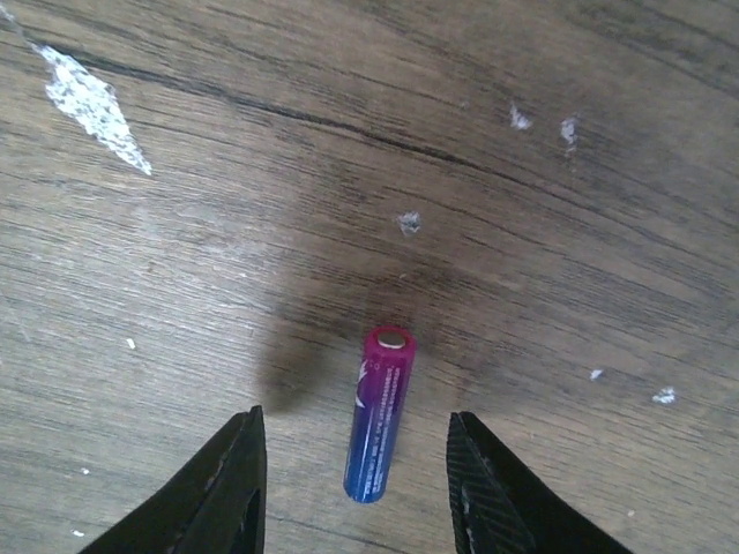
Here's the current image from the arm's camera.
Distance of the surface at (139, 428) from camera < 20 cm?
yes
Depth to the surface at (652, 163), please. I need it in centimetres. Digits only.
7.7
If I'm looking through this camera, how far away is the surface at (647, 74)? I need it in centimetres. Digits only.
7.1
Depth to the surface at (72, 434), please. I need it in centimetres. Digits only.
11.1
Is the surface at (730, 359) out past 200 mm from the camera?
no
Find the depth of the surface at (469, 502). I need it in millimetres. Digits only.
83
